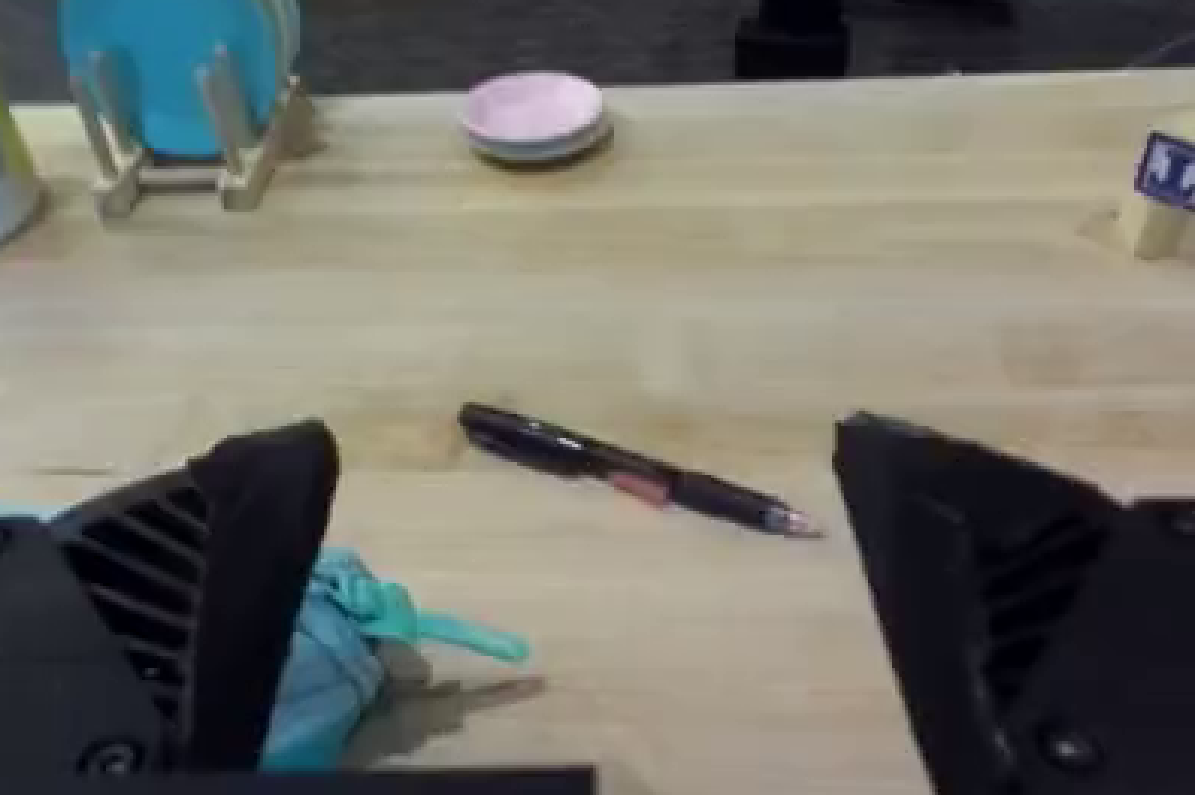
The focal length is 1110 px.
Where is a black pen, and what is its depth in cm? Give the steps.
Position in the image: (536, 442)
Opposite edges: (460, 421), (818, 534)
Size in the image = √((818 - 460)² + (534 - 421)²) = 375 px
Real size ≈ 14.0 cm
Distance from the camera = focal length × real size / size in the image = 1110 × 14.0 / 375 = 41.4 cm
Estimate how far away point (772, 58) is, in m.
1.447
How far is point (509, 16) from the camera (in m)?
2.927
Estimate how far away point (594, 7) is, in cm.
292.2
